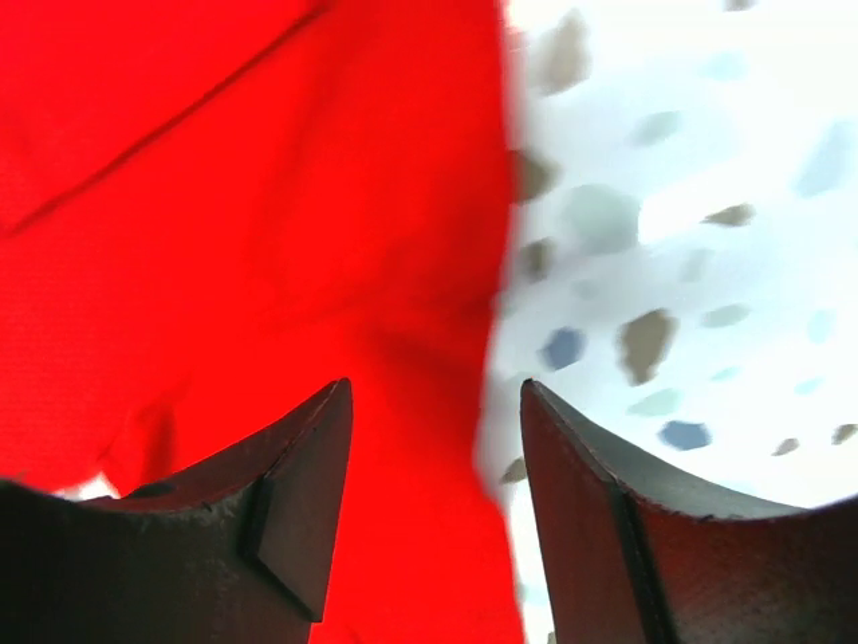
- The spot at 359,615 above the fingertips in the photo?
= no
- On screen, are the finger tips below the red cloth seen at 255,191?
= yes
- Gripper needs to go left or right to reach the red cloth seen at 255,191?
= left
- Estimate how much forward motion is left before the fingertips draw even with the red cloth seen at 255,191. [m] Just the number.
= 0.063
